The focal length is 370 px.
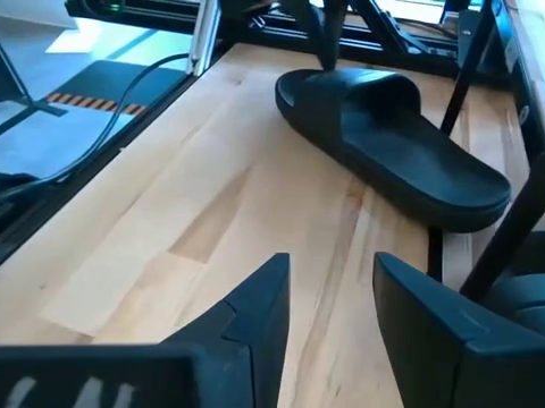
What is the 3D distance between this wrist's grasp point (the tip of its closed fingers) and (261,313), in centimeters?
4.5

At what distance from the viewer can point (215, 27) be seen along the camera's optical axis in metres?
0.449

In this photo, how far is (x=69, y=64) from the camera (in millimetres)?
2105

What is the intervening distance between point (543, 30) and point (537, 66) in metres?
0.044

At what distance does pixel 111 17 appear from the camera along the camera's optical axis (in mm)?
551

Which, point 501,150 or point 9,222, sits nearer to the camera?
point 9,222

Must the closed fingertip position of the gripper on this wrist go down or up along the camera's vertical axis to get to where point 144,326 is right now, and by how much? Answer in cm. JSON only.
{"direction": "down", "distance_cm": 5.5}

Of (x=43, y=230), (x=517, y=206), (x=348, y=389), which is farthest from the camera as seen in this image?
(x=43, y=230)

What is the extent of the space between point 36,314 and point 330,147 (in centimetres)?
24.4

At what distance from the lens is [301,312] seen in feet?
0.752

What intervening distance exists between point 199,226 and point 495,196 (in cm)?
21.9

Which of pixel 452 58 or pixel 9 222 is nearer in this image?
pixel 9 222

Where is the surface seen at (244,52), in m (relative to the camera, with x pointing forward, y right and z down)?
(0.481, -0.035, -0.196)

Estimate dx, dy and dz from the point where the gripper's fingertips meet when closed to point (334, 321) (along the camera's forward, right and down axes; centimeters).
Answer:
(11.6, 1.9, 5.3)

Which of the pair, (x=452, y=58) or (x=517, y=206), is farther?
(x=452, y=58)

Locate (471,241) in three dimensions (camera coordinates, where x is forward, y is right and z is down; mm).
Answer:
(264, 149, 28)

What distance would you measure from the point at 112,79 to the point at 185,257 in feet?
6.571

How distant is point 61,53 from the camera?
219.3cm

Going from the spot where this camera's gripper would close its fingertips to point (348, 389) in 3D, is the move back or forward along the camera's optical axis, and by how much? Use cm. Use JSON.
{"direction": "forward", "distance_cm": 8.9}

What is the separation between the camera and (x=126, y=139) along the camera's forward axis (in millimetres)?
353

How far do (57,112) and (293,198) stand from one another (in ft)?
6.000

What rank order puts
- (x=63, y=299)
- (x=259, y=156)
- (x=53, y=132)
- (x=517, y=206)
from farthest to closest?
(x=53, y=132) > (x=259, y=156) > (x=63, y=299) > (x=517, y=206)

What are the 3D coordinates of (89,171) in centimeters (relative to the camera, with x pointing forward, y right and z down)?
(32.1, -15.3, -2.7)

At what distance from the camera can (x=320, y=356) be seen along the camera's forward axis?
0.210m

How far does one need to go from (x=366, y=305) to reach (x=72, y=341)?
17.6 centimetres

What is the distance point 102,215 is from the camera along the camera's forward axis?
0.288 meters

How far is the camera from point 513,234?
11.4cm
